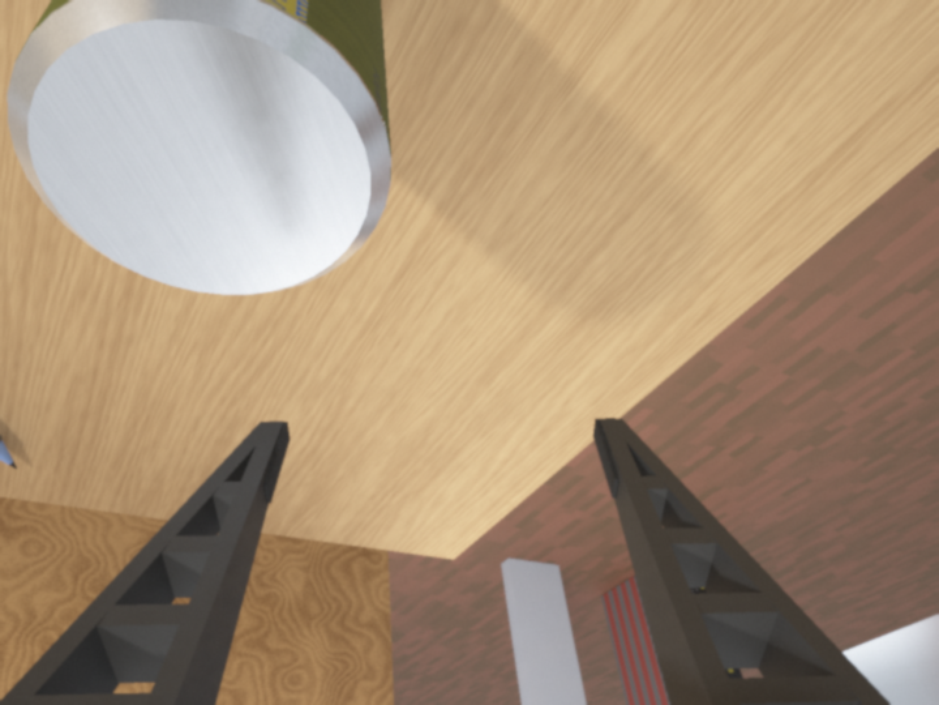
Operator: Tell me the sideways distance I'd have to cover to line up with the can.
[A] left 39 millimeters
[B] right 39 millimeters
Robot: A
Operator: Does aligning the hand with pixel (900,77) involve moving right?
[A] Yes
[B] No
Robot: A
Operator: Pixel (907,152): left or right of the hand?
[A] left
[B] right
Robot: B
